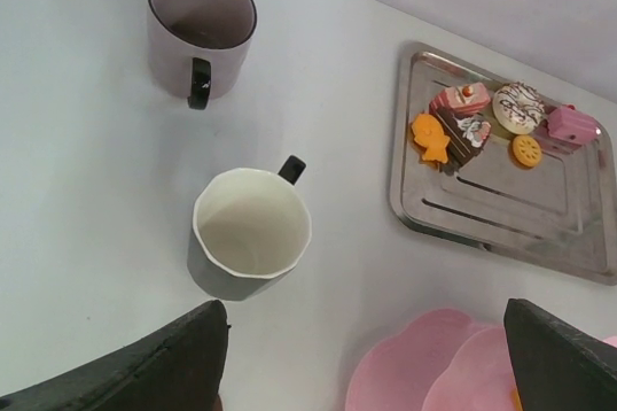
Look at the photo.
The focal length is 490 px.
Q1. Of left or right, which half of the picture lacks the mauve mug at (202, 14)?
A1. right

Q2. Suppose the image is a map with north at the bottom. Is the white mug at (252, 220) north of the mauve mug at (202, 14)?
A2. yes

